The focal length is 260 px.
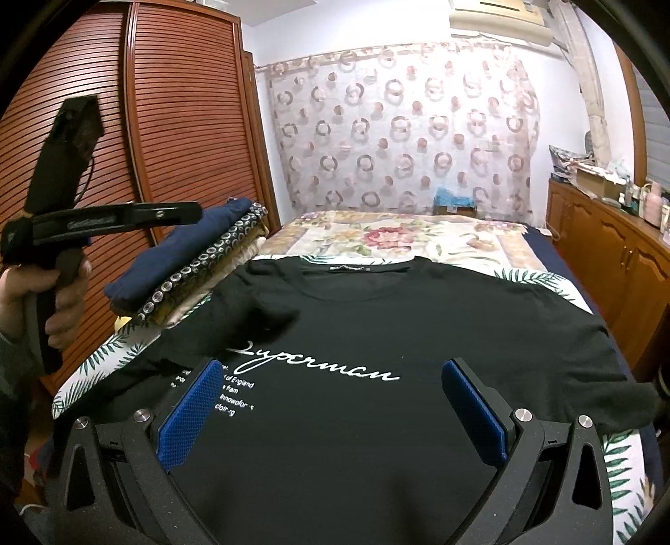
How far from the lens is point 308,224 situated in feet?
4.819

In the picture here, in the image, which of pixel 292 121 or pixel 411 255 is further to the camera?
pixel 292 121

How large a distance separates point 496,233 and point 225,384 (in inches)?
54.48

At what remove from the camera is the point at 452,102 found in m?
1.503

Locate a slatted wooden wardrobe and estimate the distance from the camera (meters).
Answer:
(176, 125), 0.781 meters

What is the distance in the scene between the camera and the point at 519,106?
4.190 ft

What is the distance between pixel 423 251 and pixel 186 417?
1.093m

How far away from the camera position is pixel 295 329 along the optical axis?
0.318 meters

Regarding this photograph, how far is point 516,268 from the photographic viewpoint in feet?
2.775

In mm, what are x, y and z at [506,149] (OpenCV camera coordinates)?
(1398, -1085, 1518)

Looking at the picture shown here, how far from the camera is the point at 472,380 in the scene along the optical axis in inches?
3.32

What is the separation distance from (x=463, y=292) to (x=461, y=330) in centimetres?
7.7

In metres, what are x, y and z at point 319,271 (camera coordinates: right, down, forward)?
(-0.019, -0.025, 0.437)

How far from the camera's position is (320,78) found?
1.692m

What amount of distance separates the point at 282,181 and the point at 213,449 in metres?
2.435

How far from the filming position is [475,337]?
0.841 feet

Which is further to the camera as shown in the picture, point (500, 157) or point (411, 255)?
point (500, 157)
